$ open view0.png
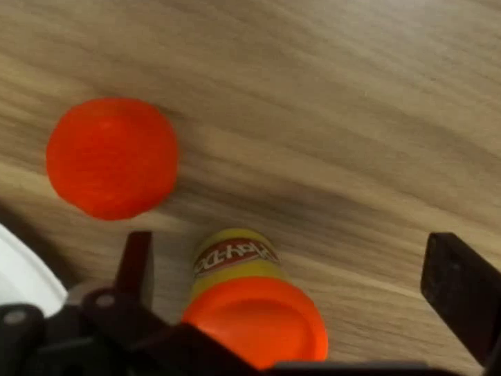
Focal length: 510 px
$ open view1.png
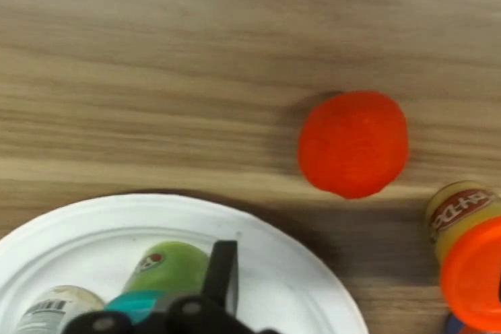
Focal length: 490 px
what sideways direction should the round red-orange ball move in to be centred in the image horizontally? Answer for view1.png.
left
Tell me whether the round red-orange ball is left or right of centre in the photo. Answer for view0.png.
left
